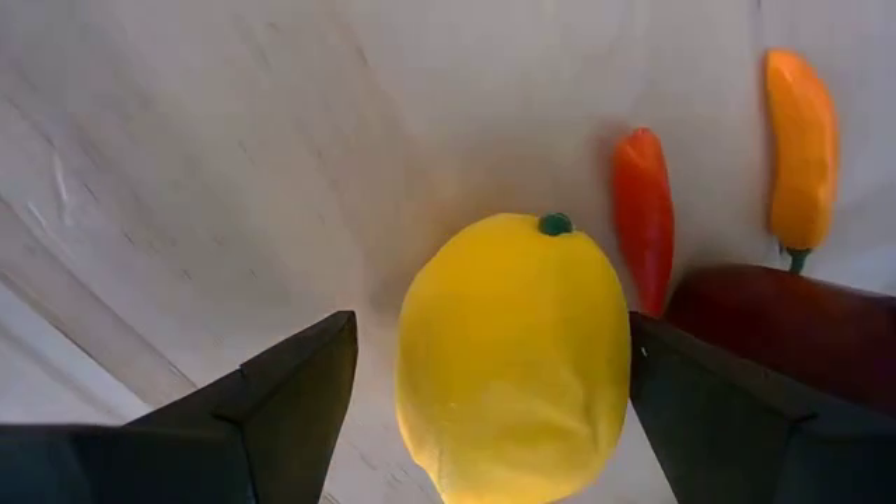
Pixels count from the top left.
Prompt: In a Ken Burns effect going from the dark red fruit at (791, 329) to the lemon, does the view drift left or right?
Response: left

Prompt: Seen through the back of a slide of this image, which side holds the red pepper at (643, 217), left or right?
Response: left

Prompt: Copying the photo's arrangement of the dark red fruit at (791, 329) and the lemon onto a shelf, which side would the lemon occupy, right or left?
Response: left

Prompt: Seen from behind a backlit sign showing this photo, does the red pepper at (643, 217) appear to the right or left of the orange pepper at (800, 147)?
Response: right

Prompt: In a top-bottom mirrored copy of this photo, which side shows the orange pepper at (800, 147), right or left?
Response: right

